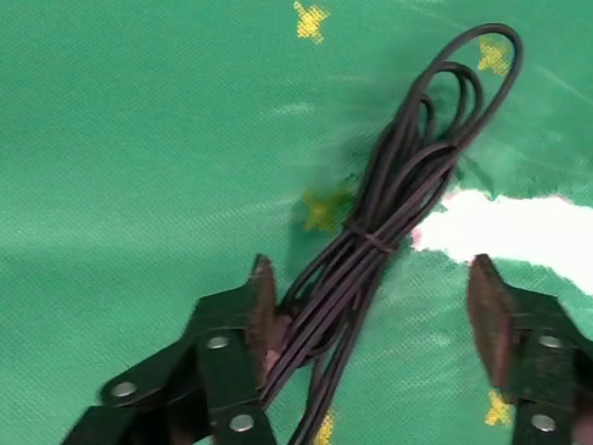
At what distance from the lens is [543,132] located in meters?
0.209

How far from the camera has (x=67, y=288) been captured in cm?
18.9

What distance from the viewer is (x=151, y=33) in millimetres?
204

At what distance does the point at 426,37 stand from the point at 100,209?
13.9 centimetres

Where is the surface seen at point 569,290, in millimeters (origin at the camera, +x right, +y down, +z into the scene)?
(107, 27, 199)

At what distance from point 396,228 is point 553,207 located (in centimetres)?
7.1

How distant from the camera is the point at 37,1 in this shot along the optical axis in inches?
8.13

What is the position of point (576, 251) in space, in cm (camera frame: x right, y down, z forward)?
(11.1, 1.1, 20.2)

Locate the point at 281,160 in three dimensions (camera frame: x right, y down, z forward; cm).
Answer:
(-0.5, -2.3, 19.9)

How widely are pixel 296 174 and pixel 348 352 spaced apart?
2.65 inches

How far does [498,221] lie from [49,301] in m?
0.167

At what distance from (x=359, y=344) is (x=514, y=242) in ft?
0.239

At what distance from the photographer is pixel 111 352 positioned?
0.610ft

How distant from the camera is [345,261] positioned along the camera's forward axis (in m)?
0.178

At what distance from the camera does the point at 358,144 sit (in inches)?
7.93

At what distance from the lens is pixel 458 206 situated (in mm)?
202

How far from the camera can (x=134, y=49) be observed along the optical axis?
0.664 feet

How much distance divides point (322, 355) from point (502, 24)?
0.479 ft
